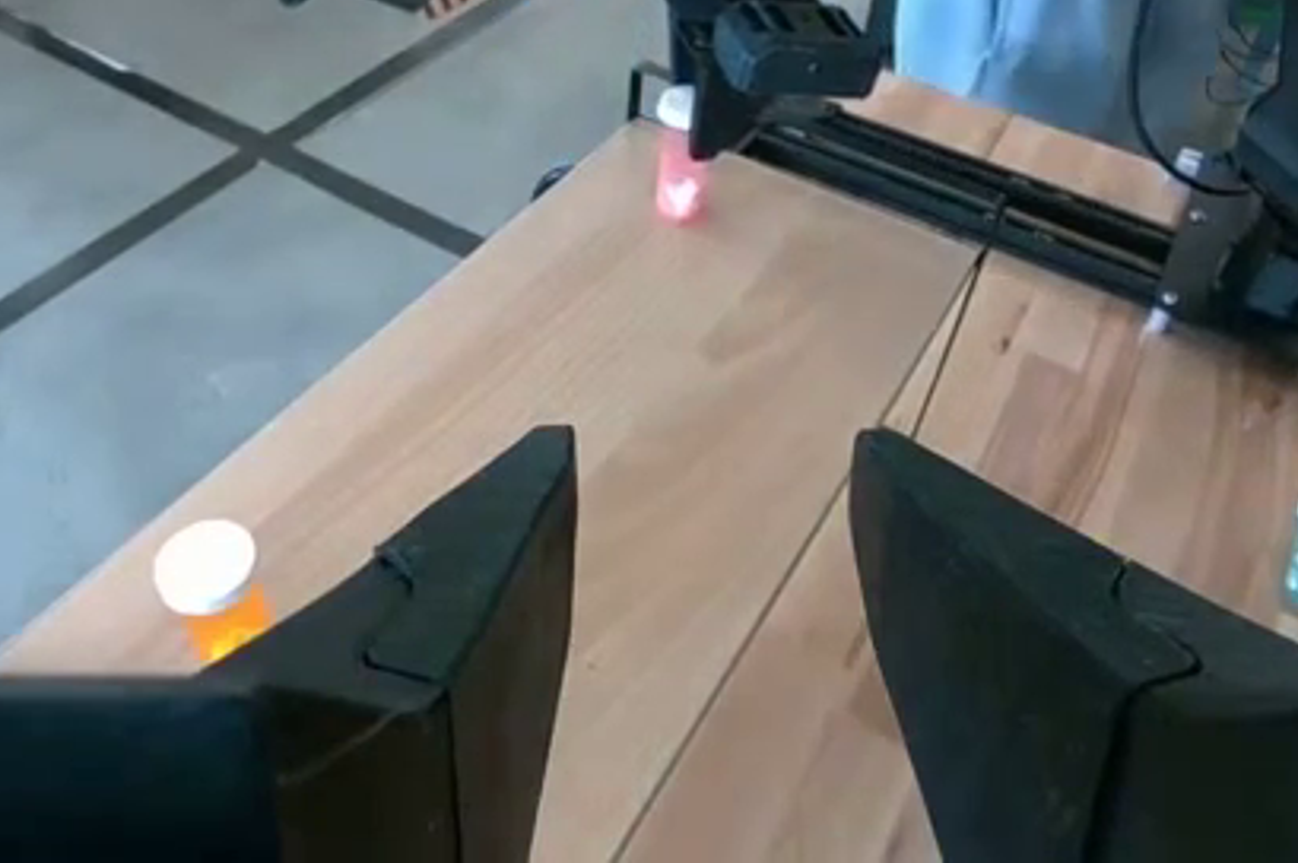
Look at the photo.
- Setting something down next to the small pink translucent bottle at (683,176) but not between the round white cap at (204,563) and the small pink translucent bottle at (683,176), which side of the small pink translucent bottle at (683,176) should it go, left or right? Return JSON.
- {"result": "right"}
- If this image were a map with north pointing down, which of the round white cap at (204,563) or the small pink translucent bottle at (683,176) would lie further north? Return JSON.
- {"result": "the round white cap"}
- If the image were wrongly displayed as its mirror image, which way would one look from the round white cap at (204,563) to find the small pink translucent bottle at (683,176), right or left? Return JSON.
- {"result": "left"}
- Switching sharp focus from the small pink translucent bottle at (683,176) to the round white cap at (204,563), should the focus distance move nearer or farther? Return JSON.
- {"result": "nearer"}
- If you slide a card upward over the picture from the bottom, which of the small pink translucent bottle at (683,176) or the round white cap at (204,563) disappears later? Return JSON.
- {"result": "the small pink translucent bottle"}
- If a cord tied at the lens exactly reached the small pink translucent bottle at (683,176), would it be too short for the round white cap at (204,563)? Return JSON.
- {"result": "no"}
